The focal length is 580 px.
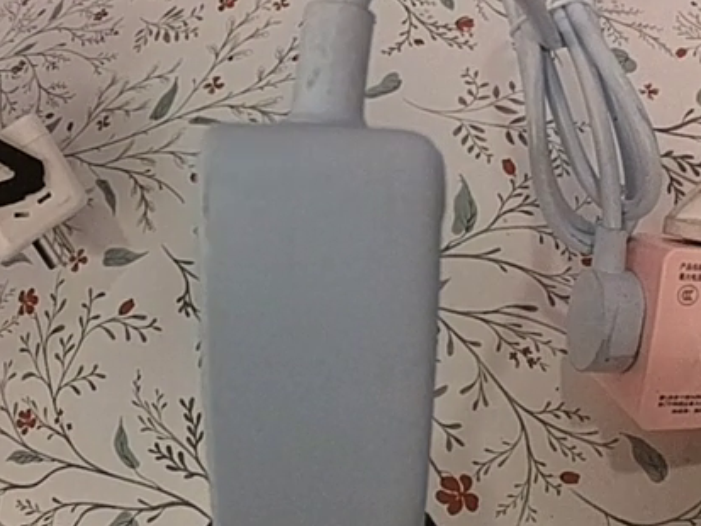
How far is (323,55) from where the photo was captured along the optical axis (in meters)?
0.073

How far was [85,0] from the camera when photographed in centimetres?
43.9

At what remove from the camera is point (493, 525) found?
0.732 ft

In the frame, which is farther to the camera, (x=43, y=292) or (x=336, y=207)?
(x=43, y=292)

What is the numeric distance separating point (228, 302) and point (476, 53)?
0.291m

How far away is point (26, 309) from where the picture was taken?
0.327 metres

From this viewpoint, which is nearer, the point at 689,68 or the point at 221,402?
the point at 221,402

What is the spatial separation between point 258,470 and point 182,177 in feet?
0.954

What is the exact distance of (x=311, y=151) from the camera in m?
0.061

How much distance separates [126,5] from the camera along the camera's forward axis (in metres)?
0.417

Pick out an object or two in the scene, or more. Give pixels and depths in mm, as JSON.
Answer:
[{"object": "pale-blue power strip", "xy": [318, 397], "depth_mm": 64}]

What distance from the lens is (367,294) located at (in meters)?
0.062

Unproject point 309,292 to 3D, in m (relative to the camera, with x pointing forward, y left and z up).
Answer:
(0.062, 0.004, -0.003)

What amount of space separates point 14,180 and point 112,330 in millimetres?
102

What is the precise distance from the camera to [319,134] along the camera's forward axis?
0.061m

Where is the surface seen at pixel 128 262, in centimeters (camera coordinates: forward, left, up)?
(31.9, 12.8, 0.0)

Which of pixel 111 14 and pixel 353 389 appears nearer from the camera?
pixel 353 389

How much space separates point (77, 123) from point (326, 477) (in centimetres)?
38.8
